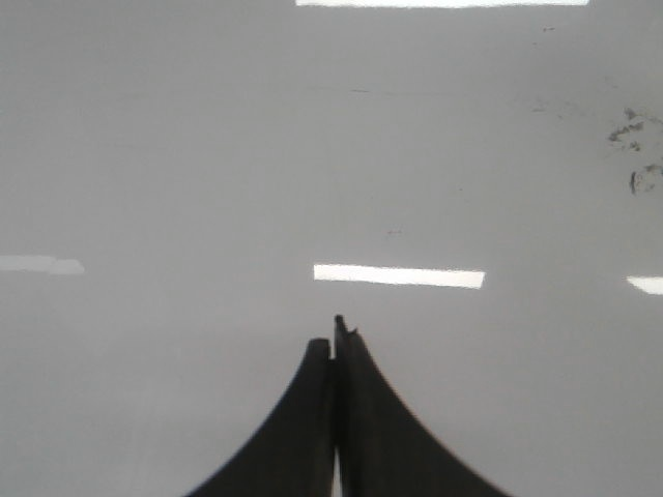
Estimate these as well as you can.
viewer distance to the point at [393, 243] = 334 mm
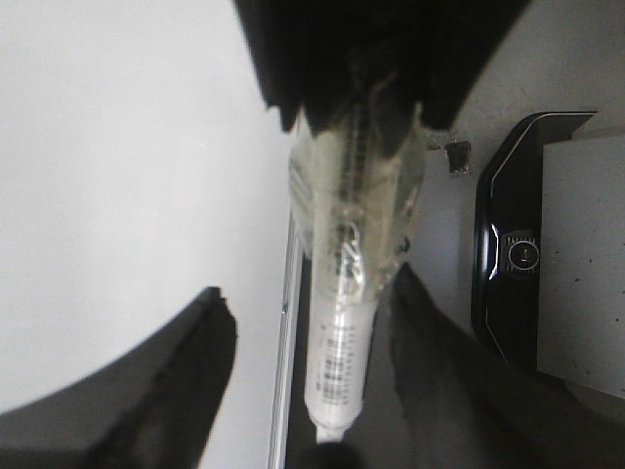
viewer distance to the point at [498, 319] = 899 mm
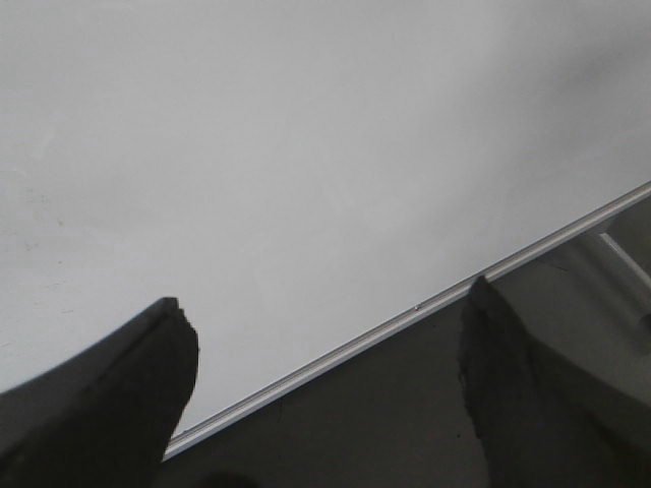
viewer distance to the point at [115, 210] = 357 mm
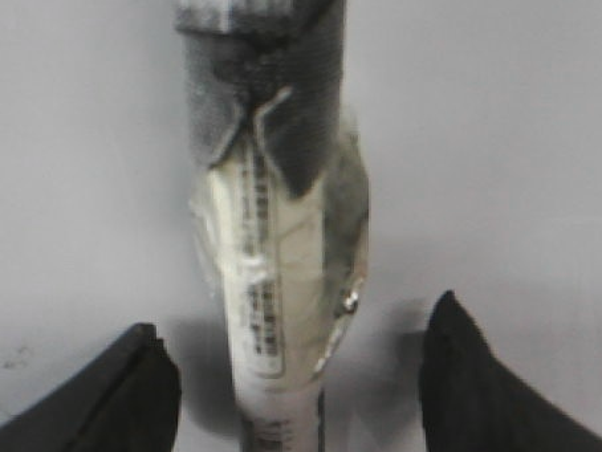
viewer distance to the point at [146, 268] = 126 mm
